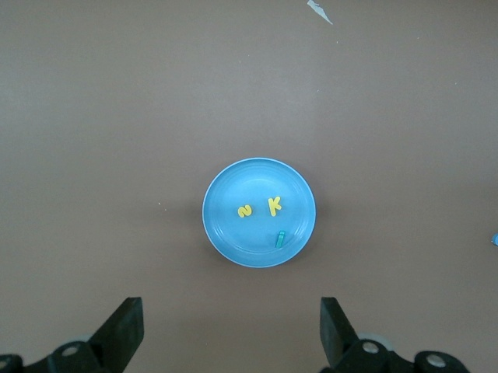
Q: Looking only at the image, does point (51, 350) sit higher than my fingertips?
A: No.
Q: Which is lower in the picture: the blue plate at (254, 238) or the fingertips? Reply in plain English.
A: The fingertips are lower in the picture.
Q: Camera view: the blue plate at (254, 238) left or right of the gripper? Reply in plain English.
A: To bring the tool in line with the blue plate at (254, 238), nudge it right.
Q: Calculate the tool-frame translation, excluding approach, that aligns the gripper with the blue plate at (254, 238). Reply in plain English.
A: To line the gripper up with the blue plate at (254, 238) in its own frame, it should move 1.6 cm right and 6.2 cm down.
